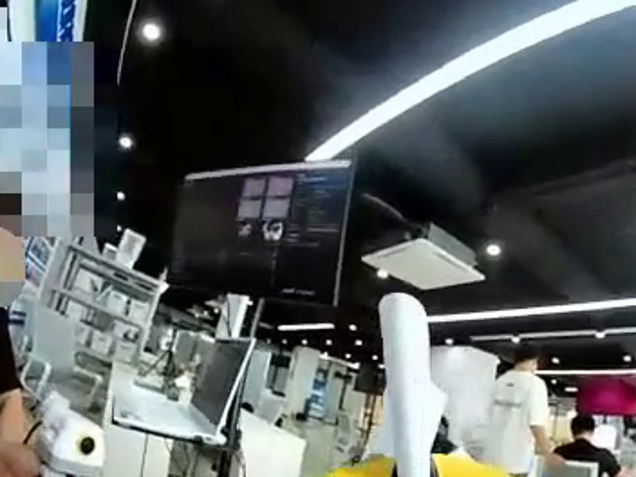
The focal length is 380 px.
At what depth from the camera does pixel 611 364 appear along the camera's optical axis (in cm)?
424.9

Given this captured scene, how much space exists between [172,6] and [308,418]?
4816 millimetres

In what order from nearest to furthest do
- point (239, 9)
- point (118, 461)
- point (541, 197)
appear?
1. point (118, 461)
2. point (239, 9)
3. point (541, 197)

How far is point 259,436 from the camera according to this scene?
1866 mm

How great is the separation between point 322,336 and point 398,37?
431.2 cm

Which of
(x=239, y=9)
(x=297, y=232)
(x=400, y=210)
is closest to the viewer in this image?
(x=297, y=232)

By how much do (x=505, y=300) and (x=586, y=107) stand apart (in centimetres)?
302.7

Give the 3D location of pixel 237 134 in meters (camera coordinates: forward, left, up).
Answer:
(3.166, 0.720, 0.892)

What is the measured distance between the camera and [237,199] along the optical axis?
103.8 centimetres

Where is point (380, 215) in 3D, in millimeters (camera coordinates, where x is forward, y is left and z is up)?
(3509, -575, 212)

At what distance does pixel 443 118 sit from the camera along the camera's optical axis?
2398mm

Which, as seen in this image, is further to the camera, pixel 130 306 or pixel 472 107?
pixel 130 306

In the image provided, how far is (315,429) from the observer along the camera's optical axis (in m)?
4.62

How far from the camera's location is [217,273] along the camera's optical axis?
3.343 ft

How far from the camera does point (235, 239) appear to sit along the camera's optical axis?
101.1 centimetres

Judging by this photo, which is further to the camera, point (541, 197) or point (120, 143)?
point (120, 143)

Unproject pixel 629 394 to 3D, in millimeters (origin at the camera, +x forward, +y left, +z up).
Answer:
(2106, -2467, -1239)

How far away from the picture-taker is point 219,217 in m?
1.06

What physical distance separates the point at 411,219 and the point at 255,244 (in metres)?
2.71

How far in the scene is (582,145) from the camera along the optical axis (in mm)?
2087

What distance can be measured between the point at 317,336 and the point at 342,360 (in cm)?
50.6

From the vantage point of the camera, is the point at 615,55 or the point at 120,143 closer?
the point at 615,55

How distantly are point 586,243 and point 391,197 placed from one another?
1.87m
